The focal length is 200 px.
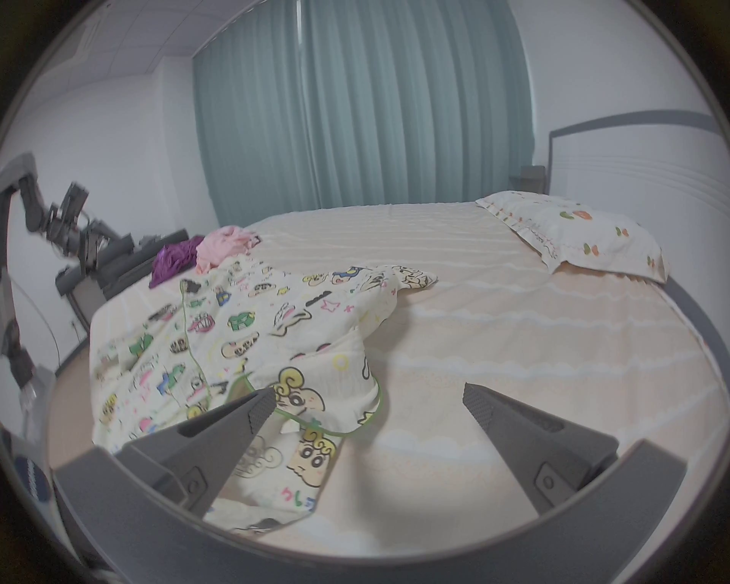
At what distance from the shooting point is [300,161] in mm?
1436

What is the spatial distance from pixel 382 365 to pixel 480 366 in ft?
0.304

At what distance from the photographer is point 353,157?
4.340ft

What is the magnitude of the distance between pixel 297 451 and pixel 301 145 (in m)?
1.892

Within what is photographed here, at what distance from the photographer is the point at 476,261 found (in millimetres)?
339

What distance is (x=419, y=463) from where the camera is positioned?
103 mm

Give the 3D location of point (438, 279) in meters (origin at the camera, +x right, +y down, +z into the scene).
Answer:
(0.119, -0.021, 0.300)

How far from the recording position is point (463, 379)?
15.3 centimetres

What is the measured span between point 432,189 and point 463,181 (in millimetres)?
240

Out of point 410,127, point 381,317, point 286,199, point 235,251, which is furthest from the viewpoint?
point 286,199

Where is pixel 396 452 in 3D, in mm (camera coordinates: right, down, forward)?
(22, 110, 112)

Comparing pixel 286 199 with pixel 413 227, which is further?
pixel 286 199

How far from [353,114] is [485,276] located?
1564 millimetres

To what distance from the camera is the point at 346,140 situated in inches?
49.66

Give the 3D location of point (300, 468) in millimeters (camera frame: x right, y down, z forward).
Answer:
(-43, 118, 101)

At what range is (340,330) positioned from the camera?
0.499ft

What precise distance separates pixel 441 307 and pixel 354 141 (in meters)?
1.542

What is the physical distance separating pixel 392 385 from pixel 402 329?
0.241 feet

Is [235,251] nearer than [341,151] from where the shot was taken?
Yes

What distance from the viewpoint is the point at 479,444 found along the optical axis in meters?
0.103

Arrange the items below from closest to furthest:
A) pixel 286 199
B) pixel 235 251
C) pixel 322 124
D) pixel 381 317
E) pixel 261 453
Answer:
pixel 261 453, pixel 381 317, pixel 235 251, pixel 322 124, pixel 286 199

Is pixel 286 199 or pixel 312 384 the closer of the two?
pixel 312 384

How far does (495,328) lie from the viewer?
19.3 centimetres
